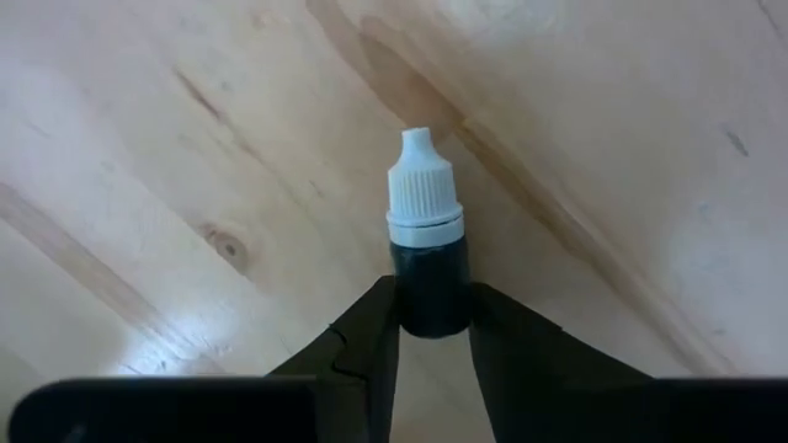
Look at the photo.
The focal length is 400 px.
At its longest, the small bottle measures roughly 48 mm.
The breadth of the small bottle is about 16 mm.
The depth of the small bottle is 85 mm.
